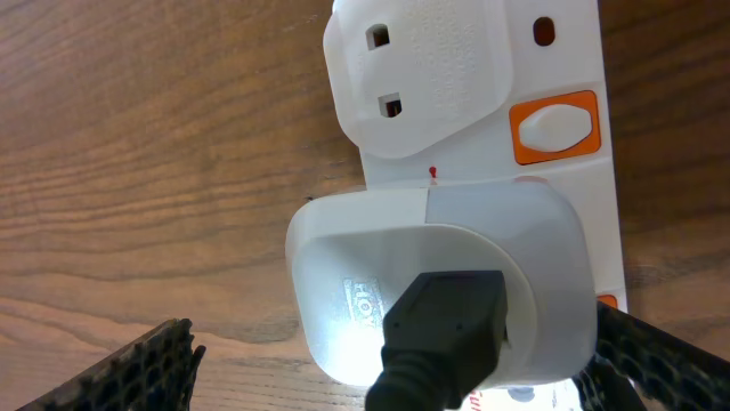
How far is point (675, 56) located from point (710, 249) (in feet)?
0.18

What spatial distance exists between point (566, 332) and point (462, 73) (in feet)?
0.21

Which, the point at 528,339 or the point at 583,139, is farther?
the point at 583,139

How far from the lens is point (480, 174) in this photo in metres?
0.10

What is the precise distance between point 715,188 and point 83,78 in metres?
0.26

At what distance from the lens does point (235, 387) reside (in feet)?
0.62

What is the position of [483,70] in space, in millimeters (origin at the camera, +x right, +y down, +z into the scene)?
(30, -33, 90)

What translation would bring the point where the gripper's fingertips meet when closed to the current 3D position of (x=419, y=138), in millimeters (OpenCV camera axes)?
(16, -52, 5)

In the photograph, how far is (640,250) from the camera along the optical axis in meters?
0.11

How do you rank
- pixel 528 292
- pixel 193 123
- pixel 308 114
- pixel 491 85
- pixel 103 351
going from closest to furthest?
pixel 528 292, pixel 491 85, pixel 308 114, pixel 193 123, pixel 103 351

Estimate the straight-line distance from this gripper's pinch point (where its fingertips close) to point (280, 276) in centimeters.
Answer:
7.8

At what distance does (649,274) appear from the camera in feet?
0.37

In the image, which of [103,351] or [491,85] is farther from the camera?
[103,351]

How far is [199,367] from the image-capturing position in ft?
0.64

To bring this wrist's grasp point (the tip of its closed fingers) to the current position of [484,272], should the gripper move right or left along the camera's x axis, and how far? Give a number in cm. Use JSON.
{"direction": "right", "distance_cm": 2.3}

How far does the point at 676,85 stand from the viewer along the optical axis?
0.330 ft

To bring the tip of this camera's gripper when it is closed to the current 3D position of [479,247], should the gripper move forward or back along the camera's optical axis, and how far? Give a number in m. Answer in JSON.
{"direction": "back", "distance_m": 0.025}

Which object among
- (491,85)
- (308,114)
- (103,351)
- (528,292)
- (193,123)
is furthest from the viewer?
(103,351)

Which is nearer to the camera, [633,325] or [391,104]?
[633,325]

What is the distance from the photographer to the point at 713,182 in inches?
4.02

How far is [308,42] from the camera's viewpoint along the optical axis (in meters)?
0.14

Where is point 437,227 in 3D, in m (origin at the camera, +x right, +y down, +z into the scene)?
(0.015, 0.005, 0.072)

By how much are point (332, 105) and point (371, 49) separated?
4.1 centimetres

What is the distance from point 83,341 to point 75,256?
0.193 feet

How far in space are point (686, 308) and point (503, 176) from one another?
2.91 inches

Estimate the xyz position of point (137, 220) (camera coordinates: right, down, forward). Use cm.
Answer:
(-11.6, 0.9, 19.0)

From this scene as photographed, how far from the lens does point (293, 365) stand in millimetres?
171
